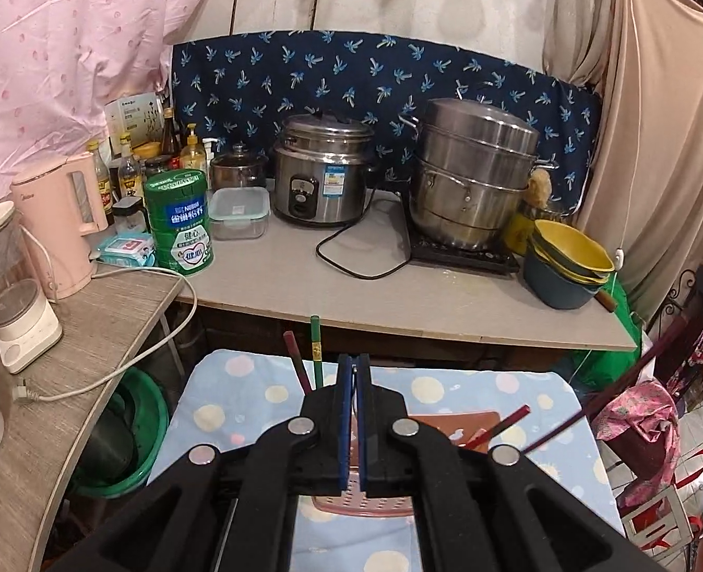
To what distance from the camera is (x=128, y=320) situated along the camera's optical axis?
43.0 centimetres

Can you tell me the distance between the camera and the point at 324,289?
24.09 inches

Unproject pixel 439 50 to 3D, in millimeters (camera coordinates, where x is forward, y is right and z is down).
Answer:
(730, 257, -686)

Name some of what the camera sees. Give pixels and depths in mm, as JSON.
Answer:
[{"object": "steel steamer pot", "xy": [474, 170], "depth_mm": 596}, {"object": "red chopstick", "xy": [502, 426], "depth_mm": 227}, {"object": "holder", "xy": [458, 423], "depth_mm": 295}, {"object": "rice cooker", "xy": [322, 175], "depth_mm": 704}, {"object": "grey counter", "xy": [291, 280], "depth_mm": 623}, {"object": "green chopstick", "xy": [316, 353], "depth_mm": 261}]

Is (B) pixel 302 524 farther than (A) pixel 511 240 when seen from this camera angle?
No

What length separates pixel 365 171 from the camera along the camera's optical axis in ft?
2.482

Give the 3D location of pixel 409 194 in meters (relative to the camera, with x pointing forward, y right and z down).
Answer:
(0.760, 0.144, -0.226)

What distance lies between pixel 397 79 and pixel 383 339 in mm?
733

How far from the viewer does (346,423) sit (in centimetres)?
8.6

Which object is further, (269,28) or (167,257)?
(269,28)

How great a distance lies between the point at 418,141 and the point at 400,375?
1.665ft

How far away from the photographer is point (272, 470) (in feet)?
0.205

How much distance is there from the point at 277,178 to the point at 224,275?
0.296 metres

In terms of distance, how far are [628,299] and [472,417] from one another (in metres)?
1.267

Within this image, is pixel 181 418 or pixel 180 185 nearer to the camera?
pixel 181 418

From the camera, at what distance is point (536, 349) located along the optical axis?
0.743 metres

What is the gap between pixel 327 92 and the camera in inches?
33.00

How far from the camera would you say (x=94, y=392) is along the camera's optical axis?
31.4 cm
